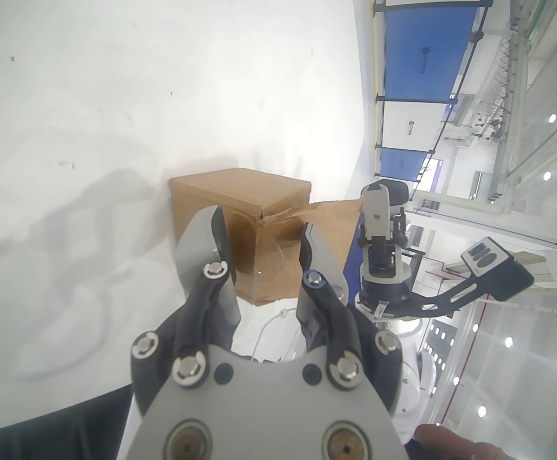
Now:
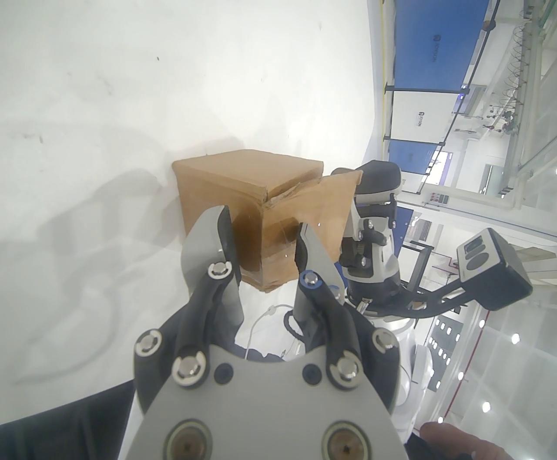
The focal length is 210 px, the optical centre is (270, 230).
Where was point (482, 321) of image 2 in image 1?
[475, 325]
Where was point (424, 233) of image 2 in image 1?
[417, 238]
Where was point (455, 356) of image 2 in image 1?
[450, 361]
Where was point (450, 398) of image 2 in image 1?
[446, 403]
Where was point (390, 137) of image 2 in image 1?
[382, 146]
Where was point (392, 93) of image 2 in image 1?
[383, 103]
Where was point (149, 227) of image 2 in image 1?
[145, 238]
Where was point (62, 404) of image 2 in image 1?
[60, 409]
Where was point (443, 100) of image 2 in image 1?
[432, 110]
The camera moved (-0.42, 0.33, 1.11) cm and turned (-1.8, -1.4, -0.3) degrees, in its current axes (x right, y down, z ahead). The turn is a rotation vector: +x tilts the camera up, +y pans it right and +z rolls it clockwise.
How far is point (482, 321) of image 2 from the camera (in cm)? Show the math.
Match in image 1: (475, 325)
Lens distortion: too large to triangulate
Depth by eye ≈ 490.1 cm
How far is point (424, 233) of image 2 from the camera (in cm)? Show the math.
Match in image 1: (417, 238)
Lens distortion: small
With the camera's turn undone = (417, 238) rotated by (1.8, 1.4, 0.3) degrees = (425, 232)
Shift in x = 425 - 424 = 1 px, too small to triangulate
Depth by eye ≈ 567.4 cm
